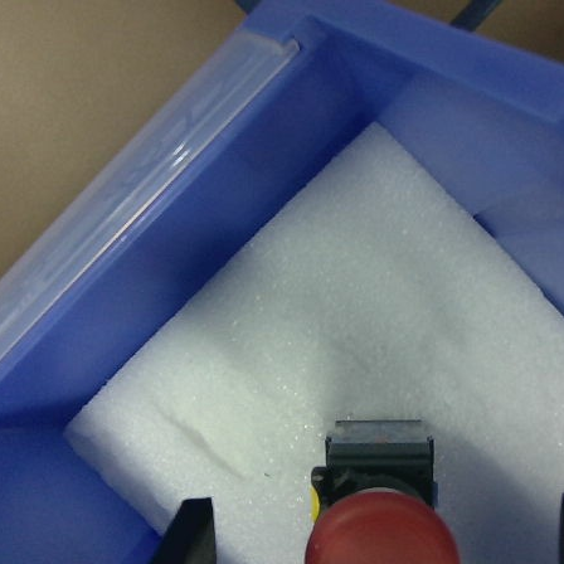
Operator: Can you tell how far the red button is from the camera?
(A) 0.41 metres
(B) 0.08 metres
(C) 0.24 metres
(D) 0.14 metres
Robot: D
